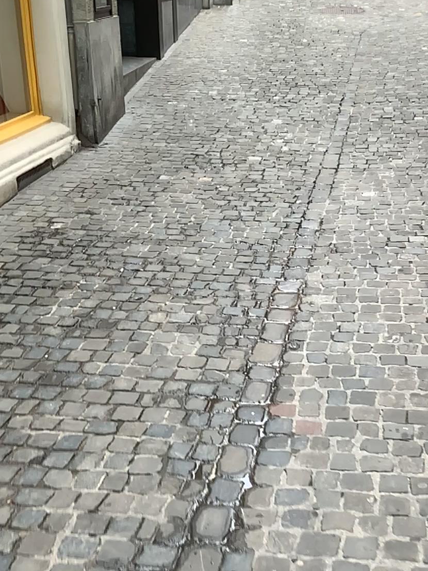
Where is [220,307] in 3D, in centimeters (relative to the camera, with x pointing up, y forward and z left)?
(-10, 384, -3)

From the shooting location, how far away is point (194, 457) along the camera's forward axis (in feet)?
8.89

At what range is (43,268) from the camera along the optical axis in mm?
4277

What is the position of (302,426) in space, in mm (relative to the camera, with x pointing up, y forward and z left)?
(-495, 2859, -309)

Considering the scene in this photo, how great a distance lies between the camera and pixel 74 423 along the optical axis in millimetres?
2926

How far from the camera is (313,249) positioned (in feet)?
14.7

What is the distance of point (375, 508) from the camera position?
2.41 metres

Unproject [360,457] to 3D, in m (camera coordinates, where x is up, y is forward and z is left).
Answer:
(-0.56, 2.66, -0.48)

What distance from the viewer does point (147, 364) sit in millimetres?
3322

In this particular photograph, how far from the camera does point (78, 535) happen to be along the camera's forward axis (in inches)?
93.1

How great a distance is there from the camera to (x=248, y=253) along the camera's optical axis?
14.6ft

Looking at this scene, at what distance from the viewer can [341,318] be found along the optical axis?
145 inches
